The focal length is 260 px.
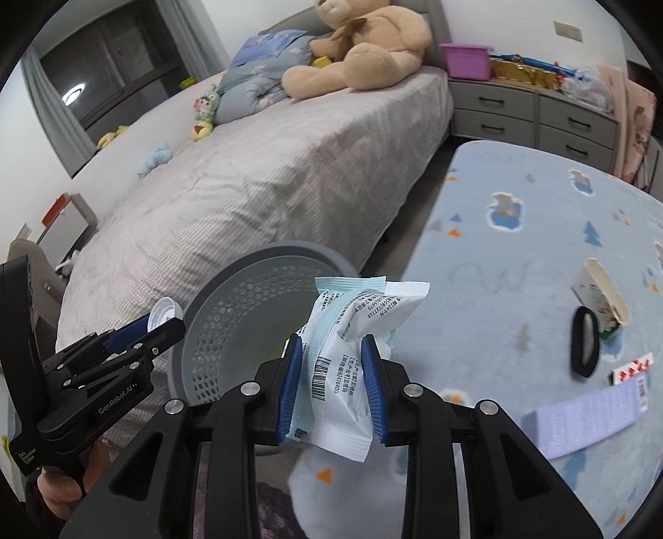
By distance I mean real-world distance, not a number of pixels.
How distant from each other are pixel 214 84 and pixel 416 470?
1793mm

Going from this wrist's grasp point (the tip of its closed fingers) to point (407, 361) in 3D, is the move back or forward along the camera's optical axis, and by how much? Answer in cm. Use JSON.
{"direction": "forward", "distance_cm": 8.5}

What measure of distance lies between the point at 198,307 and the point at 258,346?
0.141 metres

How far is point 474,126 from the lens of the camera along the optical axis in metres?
0.980

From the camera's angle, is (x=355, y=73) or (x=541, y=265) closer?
(x=541, y=265)

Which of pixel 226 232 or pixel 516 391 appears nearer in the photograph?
pixel 516 391

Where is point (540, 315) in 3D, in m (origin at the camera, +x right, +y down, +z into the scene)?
(0.208, 0.038, 0.189)

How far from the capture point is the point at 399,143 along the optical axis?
699 millimetres

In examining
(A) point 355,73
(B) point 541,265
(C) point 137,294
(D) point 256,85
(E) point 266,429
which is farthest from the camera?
(D) point 256,85

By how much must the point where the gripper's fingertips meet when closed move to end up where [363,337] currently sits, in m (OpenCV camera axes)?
(0.014, -0.009, -0.013)

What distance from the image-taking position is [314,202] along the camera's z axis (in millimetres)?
515

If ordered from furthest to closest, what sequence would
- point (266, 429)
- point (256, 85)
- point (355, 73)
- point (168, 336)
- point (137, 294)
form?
point (256, 85)
point (355, 73)
point (137, 294)
point (168, 336)
point (266, 429)

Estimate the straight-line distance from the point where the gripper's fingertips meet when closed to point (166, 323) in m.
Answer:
0.126

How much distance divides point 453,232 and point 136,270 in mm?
513

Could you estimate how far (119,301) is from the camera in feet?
1.058

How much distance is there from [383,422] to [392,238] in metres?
0.890

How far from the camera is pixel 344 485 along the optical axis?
0.158 metres

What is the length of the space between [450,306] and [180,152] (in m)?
1.634

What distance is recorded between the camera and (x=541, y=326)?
0.183 m

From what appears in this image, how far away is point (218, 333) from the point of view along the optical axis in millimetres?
358

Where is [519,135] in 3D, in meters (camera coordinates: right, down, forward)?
(0.920, -0.697, 0.845)

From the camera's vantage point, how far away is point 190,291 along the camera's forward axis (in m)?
0.371

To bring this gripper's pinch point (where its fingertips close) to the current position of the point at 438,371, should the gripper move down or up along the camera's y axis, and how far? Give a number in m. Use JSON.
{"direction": "down", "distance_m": 0.046}

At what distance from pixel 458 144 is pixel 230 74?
1.451 m

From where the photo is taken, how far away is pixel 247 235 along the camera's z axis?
16.76 inches

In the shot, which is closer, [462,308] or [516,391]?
[516,391]

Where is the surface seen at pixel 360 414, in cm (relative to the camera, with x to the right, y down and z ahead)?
(1.2, 5.6, 9.3)
